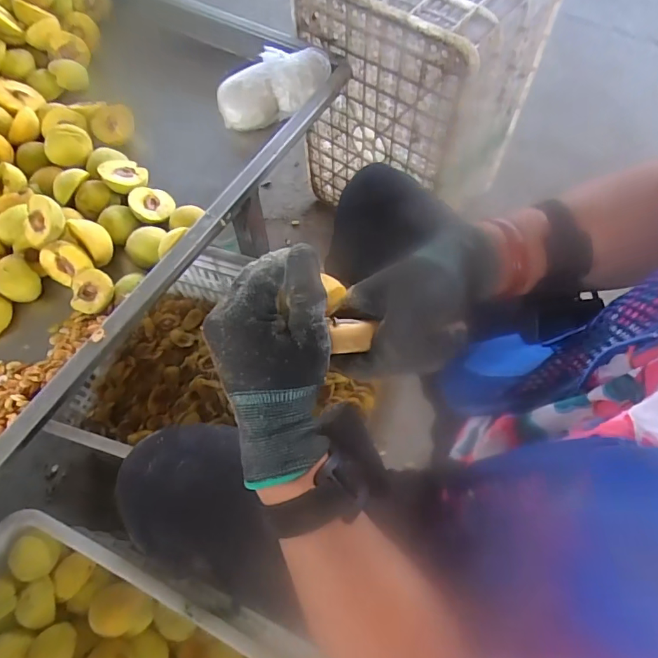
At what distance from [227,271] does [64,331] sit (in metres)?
0.309

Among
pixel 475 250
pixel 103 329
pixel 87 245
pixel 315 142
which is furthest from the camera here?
pixel 315 142

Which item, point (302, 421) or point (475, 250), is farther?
point (475, 250)

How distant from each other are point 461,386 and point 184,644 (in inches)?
18.57

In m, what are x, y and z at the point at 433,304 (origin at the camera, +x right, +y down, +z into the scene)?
(0.074, -0.018, 0.336)

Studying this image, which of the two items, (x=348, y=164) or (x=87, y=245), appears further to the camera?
(x=348, y=164)

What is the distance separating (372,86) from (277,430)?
71.3 centimetres

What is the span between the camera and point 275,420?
0.285m

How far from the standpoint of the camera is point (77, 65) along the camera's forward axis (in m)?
0.803

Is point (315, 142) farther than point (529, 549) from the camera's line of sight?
Yes

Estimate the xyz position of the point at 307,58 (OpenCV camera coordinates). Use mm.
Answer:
(-34, -416, 726)

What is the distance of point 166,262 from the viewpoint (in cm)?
56.7

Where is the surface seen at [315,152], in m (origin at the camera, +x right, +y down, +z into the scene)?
(-0.030, -0.397, 1.063)

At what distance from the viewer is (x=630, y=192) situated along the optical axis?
0.362m

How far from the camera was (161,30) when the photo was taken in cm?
88.3

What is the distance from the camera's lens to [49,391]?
0.489m

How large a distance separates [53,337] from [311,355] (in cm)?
44.3

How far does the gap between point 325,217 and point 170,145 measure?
1.588 feet

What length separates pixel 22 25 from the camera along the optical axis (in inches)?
30.99

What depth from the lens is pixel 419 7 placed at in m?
0.625

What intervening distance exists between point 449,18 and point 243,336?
26.92 inches

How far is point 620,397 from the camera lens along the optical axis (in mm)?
282

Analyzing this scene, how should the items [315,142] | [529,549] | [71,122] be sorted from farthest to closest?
[315,142]
[71,122]
[529,549]
